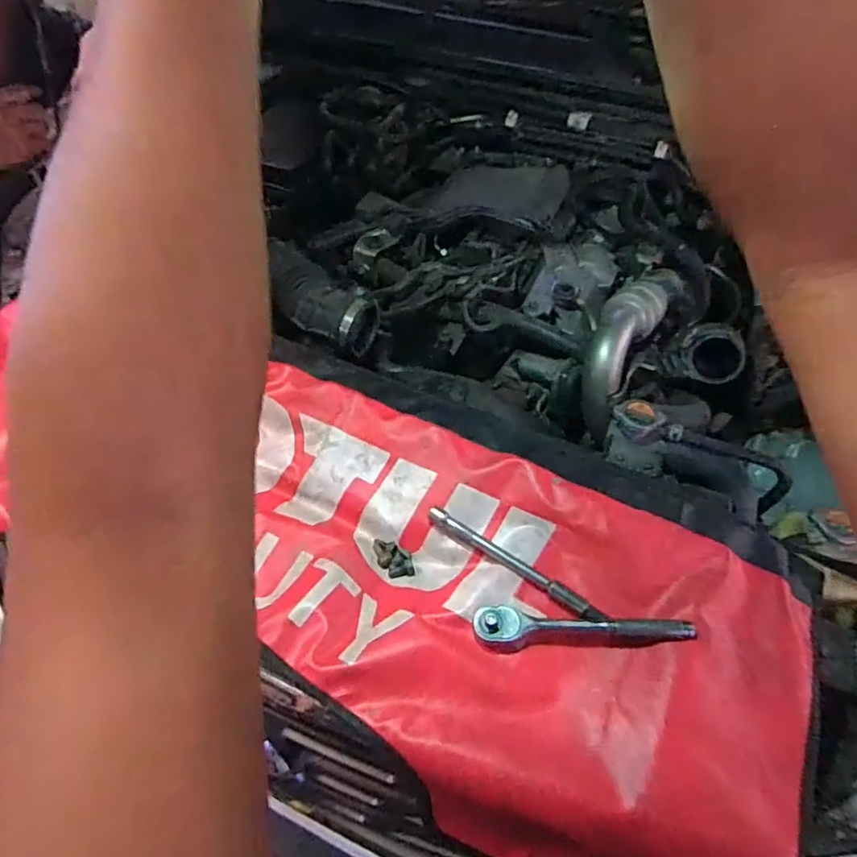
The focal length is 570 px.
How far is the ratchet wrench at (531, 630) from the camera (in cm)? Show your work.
Edge pixels: (471, 628), (695, 628)
Physical size across the line of sight ≈ 20.6 cm
Apparent size = 695 − 471 = 224 px
Depth = focal length × physical size / apparent size = 570 × 20.6 / 224 = 52.4 cm
